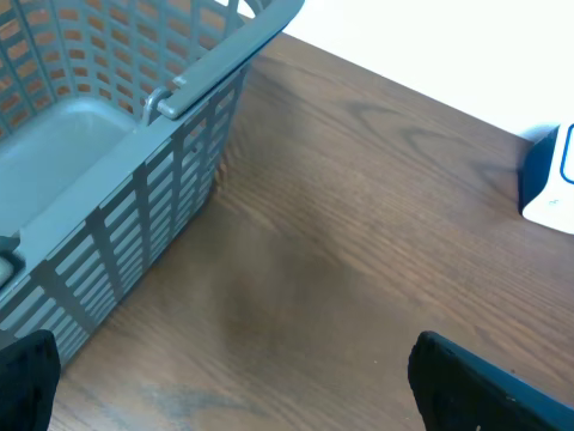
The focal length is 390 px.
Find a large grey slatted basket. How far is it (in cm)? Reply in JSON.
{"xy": [35, 196], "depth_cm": 43.6}
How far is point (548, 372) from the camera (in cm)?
42.1
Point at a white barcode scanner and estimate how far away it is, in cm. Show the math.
Position in the image: (567, 165)
Opposite edges: (565, 125), (565, 231)
Apparent span = 231 - 125 = 106 px
True span ≈ 13.7 cm
Depth = focal length * true span / apparent span = 390 * 13.7 / 106 = 50.4 cm
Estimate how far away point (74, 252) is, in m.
0.207
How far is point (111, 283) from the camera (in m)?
0.313
